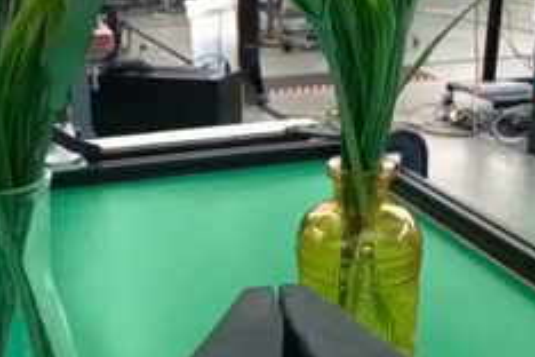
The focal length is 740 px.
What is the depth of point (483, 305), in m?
0.496
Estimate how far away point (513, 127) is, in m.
4.367
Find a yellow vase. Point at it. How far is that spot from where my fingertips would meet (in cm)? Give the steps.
Where the fingertips would meet: pixel (263, 323), depth ≈ 10.9 cm
Yellow vase: pixel (360, 239), depth ≈ 37.7 cm
Ahead = object depth − fingertip depth = 37.7 − 10.9 = 26.8 cm
Right of the fingertips ≈ 7.5 cm
Down from the fingertips ≈ 0.3 cm
Total distance = √(ahead² + right² + down²) = √(26.8² + 7.5² + 0.3²) = 27.8 cm
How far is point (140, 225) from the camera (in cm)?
67.6
